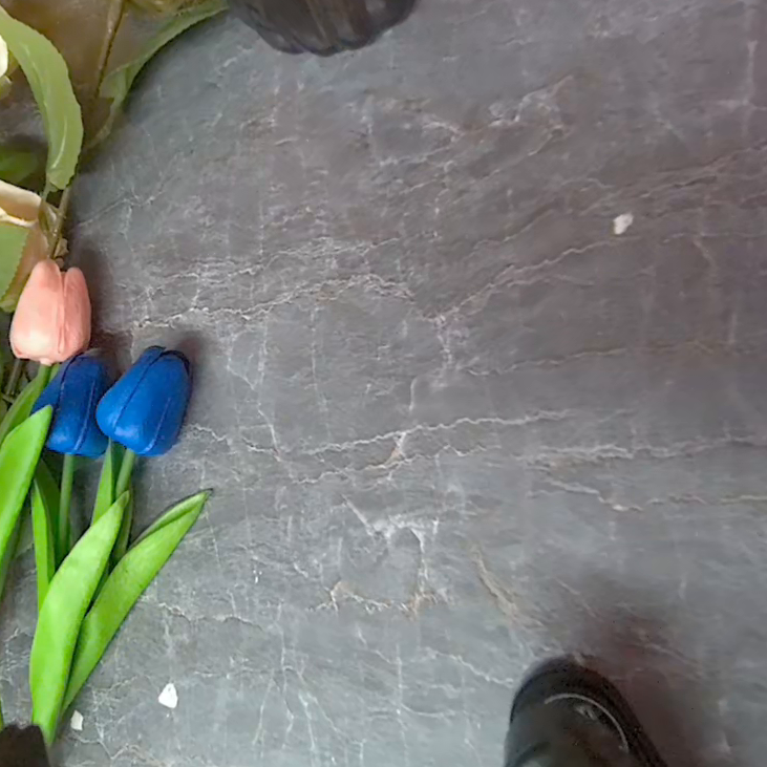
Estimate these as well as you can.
**To centre the blue tulip at (142, 413) in the photo, should the camera be panned left or right?**
left

**To set a cup down right next to the pink tulip at (50, 317), which side of the image should it go on, right or left?**
left

**Where would the blue tulip at (142, 413) land, bottom or top, once the image is given a quarter-turn counterclockwise?**
bottom

